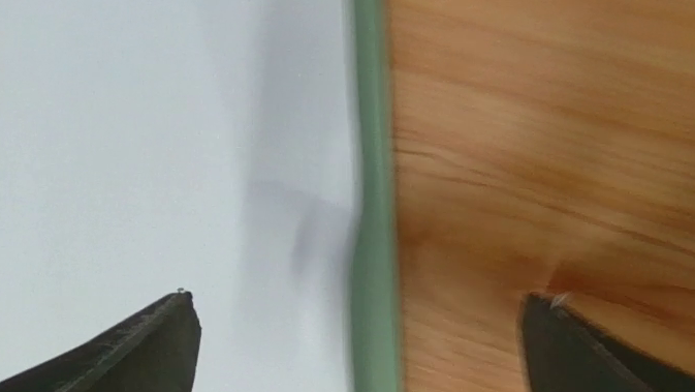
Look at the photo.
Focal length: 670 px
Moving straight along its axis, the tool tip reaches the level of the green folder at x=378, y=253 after 2.6 centimeters.
